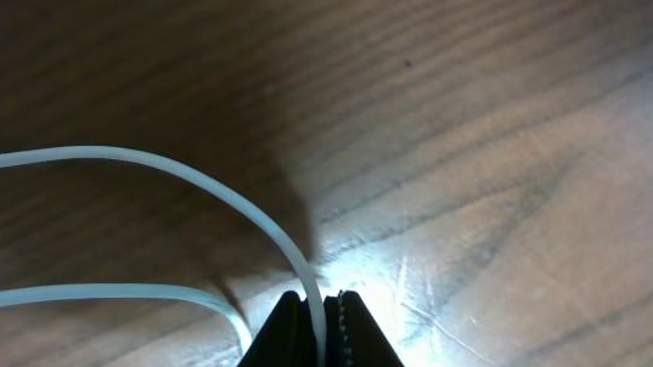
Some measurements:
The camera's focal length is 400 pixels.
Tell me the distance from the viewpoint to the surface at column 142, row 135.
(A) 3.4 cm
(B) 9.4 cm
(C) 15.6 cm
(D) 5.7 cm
B
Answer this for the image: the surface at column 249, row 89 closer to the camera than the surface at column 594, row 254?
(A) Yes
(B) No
A
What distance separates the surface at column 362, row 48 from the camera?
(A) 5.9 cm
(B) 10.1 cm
B
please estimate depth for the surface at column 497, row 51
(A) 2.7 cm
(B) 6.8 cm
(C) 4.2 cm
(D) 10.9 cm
D
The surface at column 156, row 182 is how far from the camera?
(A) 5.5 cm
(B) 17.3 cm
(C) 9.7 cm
C
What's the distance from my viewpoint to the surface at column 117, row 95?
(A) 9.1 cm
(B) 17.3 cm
A
